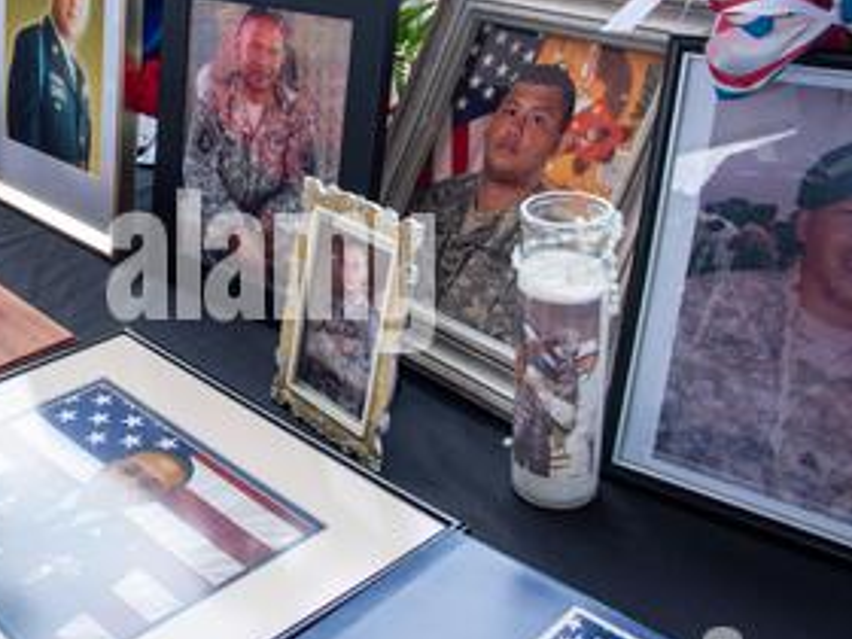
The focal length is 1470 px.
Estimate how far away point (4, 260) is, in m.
1.331
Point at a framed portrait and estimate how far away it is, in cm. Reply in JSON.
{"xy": [92, 537], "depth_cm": 90.3}
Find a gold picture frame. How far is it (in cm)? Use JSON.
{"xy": [92, 53], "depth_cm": 130.3}
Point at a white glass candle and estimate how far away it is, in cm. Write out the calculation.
Position in the image: (561, 345)
Edge pixels: (555, 506), (570, 193)
Apparent size = √((570 - 555)² + (506 - 193)²) = 313 px
Physical size ≈ 19.5 cm
Depth = focal length · physical size / apparent size = 1470 · 19.5 / 313 = 91.6 cm
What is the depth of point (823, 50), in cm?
85.4
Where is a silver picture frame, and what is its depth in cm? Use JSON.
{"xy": [433, 114], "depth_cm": 109.1}
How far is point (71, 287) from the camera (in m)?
1.266
